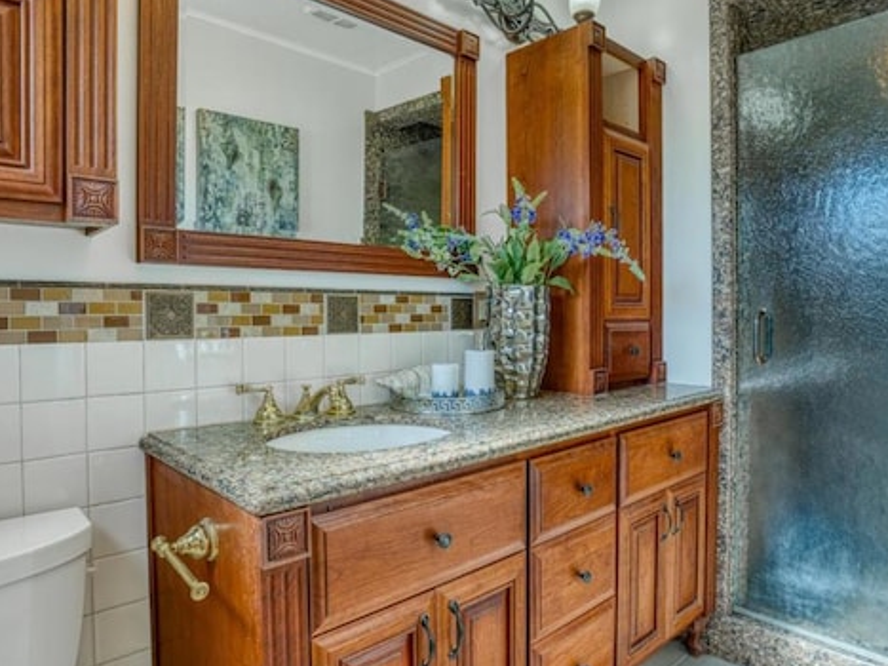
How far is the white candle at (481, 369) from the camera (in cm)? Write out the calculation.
Edge pixels: (479, 349), (479, 395)
Actual size ≈ 12.9 cm
Size in the image = 395 − 349 = 46 px
Focal length ≈ 600 px
Distance = focal length × actual size ÷ size in the image = 600 × 12.9 ÷ 46 = 168.3 cm
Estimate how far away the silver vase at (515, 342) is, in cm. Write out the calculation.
Edge pixels: (518, 284), (518, 399)
Actual size ≈ 35.0 cm
Size in the image = 399 − 284 = 115 px
Distance = focal length × actual size ÷ size in the image = 600 × 35.0 ÷ 115 = 182.6 cm
